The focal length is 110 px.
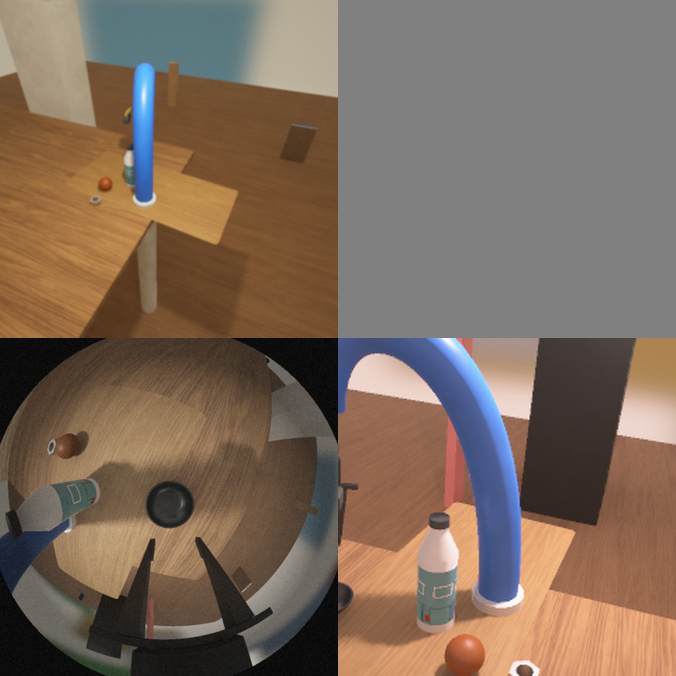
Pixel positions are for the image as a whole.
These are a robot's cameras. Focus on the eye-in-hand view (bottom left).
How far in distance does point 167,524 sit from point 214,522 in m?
0.112

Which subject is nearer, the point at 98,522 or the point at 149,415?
the point at 149,415

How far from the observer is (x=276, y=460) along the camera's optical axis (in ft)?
3.389

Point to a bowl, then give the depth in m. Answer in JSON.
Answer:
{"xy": [169, 504], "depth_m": 0.219}

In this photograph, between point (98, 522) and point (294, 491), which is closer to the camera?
point (98, 522)

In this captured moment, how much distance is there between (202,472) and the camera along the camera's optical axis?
0.209 m

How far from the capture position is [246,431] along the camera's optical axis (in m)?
0.183

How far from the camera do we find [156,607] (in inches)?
70.60

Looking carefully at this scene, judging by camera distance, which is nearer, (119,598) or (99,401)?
(99,401)

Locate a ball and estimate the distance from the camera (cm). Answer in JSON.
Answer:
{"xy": [67, 446], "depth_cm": 12.7}

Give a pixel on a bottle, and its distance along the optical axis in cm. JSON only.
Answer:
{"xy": [53, 506], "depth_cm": 8.2}

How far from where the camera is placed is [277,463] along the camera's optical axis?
41.21 inches

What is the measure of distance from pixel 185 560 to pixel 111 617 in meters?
2.154

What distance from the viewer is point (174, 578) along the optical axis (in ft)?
4.808

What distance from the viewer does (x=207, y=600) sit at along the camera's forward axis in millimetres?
1840

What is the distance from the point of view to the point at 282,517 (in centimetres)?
134.4

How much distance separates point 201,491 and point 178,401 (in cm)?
20.5

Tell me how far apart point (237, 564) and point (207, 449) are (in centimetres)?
205.1

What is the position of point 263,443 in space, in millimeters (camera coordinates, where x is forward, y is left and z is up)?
(191, -259, 174)

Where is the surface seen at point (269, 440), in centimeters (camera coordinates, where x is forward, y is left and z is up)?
(69.9, -108.3, 71.9)
